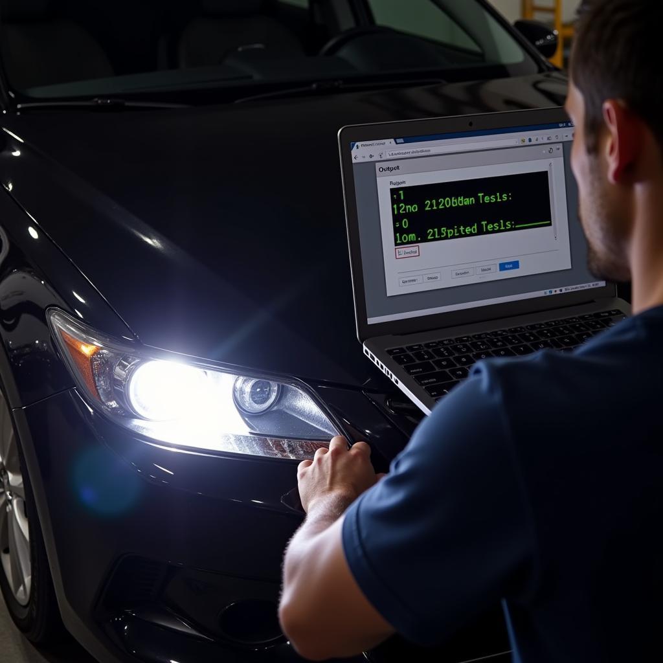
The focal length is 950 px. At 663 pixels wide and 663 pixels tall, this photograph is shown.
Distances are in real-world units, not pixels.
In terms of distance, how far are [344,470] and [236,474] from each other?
0.77 feet

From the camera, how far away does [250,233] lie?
5.47ft

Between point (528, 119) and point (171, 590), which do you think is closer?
point (171, 590)

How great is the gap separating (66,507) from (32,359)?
249mm

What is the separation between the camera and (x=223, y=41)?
114 inches

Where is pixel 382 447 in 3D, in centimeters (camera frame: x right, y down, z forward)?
(7, 17, 137)

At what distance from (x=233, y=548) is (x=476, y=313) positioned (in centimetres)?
57

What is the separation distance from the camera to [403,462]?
2.48ft

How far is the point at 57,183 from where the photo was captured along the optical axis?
1.70m

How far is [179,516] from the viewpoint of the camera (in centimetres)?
134

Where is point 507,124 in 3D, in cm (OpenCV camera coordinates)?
(30, -35, 161)

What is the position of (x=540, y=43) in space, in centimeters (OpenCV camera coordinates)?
(62, -86, 284)

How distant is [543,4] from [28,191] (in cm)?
860

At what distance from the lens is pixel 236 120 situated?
203 cm

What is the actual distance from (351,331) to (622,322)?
0.79m

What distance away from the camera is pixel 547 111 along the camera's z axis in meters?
1.65

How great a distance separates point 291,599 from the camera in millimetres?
862

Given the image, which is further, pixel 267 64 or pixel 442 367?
pixel 267 64

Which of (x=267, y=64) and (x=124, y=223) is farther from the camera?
(x=267, y=64)

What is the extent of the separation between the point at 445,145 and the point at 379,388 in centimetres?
43

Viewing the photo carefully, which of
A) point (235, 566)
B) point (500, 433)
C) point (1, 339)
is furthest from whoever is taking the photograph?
point (1, 339)

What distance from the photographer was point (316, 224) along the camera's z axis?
5.63ft

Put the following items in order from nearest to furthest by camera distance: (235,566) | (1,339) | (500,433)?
(500,433) → (235,566) → (1,339)
